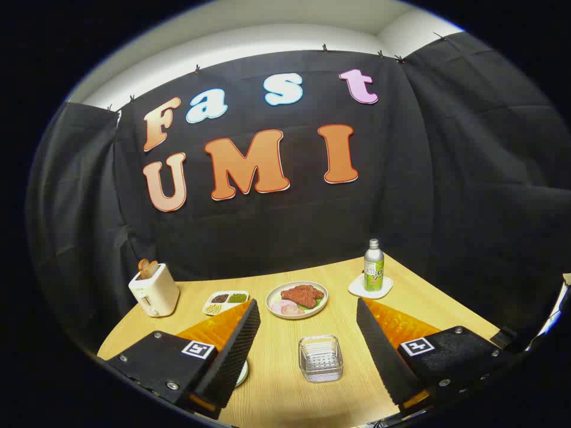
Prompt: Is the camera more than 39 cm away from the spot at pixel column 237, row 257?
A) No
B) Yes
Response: B

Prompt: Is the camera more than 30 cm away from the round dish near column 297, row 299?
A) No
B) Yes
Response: B

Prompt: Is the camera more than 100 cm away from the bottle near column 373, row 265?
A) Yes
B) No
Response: B

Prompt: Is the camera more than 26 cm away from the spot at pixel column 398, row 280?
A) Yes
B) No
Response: A

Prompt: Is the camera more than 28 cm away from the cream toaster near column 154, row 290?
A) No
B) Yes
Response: B

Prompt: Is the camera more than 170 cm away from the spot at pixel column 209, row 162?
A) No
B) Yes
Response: A

